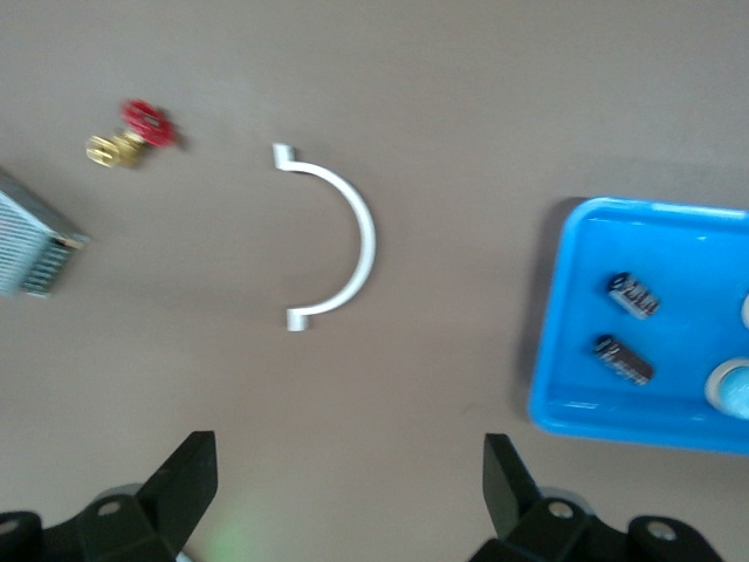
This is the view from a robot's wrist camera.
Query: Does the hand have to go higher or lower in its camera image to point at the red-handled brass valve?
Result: up
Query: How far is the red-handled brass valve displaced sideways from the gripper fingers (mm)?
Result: left 214
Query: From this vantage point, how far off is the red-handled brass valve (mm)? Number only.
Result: 440
